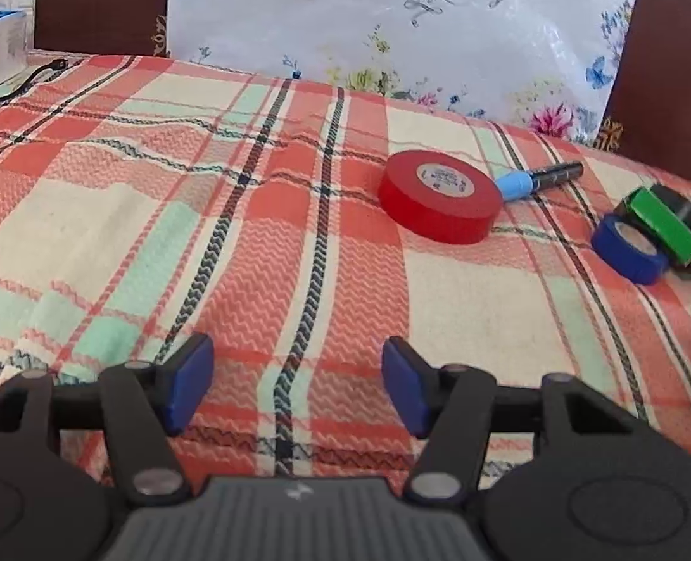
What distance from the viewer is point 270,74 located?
417 millimetres

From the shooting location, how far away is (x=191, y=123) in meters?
0.277

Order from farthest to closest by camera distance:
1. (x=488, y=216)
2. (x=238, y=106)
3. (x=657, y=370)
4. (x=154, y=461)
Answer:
(x=238, y=106), (x=488, y=216), (x=657, y=370), (x=154, y=461)

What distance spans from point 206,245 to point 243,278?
0.082ft

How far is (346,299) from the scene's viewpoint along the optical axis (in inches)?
7.42

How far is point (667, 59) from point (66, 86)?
23.37 inches

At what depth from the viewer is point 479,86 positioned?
0.421m

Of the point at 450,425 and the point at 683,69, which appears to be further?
the point at 683,69

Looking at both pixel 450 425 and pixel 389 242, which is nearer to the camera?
pixel 450 425

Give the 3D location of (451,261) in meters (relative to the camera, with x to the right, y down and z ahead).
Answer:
(0.051, -0.008, 0.224)

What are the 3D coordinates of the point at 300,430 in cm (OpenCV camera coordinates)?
(-1.3, 4.5, 13.7)

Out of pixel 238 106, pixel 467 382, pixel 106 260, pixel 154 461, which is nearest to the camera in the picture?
pixel 154 461

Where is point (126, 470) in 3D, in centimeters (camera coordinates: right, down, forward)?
(-3.1, 2.9, 6.1)

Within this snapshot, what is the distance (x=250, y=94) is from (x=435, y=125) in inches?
5.90

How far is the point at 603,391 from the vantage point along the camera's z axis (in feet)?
0.575

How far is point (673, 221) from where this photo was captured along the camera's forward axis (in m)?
0.253

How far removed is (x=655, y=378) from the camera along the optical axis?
0.613 ft

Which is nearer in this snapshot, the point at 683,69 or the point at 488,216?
the point at 488,216

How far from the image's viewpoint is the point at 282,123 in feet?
0.994

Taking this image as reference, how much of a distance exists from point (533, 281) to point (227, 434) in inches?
6.54

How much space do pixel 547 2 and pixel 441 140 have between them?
20.2cm

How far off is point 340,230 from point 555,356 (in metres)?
0.115

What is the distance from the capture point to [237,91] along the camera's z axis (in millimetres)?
338
